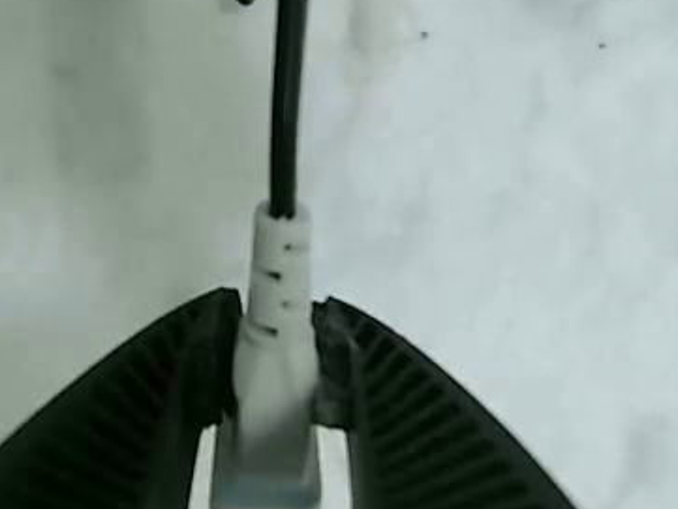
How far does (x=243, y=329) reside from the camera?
0.390ft

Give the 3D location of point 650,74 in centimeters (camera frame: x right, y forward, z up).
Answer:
(5.1, 14.1, 2.9)

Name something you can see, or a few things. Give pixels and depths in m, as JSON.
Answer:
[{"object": "white two-prong plug", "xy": [265, 427], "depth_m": 0.119}]

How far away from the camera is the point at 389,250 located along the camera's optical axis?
0.490ft

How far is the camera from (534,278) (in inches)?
5.97

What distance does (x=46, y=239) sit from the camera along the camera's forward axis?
0.15 m

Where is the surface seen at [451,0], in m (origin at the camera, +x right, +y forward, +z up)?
(0.018, 0.137, 0.041)

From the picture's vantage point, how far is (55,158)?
0.14 m

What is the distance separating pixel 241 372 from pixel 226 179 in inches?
1.56

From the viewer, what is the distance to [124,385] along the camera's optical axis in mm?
109

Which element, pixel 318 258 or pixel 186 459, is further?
pixel 318 258

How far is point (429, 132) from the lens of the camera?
14.3 cm

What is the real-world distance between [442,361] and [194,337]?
5.4 centimetres

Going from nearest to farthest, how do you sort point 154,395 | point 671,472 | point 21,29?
point 154,395
point 21,29
point 671,472

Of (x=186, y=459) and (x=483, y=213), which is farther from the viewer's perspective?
(x=483, y=213)

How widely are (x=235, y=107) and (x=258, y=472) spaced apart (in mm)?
59

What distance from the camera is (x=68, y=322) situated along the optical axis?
15.2cm
